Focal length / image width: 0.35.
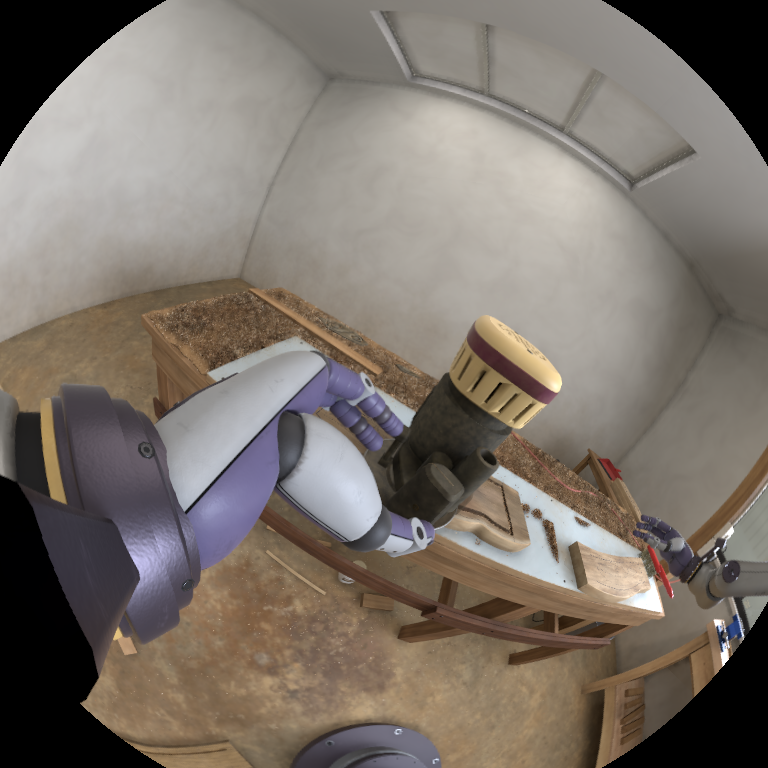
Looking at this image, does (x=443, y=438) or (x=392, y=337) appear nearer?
(x=443, y=438)

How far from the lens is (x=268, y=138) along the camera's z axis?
1.659 meters

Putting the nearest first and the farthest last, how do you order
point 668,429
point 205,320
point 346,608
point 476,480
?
point 476,480
point 205,320
point 346,608
point 668,429

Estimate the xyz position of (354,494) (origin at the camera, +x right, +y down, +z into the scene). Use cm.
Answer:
(-1.0, 3.7, 8.4)

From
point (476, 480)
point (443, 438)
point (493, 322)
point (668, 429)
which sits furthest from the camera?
point (668, 429)

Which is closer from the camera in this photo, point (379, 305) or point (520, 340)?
point (520, 340)

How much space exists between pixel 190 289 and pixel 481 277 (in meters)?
2.719

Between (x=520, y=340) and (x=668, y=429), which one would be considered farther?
(x=668, y=429)

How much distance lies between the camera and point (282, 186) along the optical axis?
215.6cm

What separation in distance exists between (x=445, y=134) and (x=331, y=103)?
132.4 centimetres

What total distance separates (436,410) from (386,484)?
0.452 feet

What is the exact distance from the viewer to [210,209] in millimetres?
1754

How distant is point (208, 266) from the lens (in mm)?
2196

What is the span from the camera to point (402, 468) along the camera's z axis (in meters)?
0.288

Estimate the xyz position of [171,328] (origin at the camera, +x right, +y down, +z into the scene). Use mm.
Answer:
(-470, -123, 449)

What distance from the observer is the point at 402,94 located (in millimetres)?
1434

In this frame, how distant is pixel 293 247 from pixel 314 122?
1.496 m

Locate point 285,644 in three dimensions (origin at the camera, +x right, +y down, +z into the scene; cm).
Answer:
(-33.7, 89.0, 55.0)

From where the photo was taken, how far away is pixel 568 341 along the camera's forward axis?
1910mm

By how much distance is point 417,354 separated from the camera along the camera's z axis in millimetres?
2421

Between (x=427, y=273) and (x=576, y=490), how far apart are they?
1.956 m

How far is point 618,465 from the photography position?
203.3cm

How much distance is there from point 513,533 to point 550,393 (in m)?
0.313
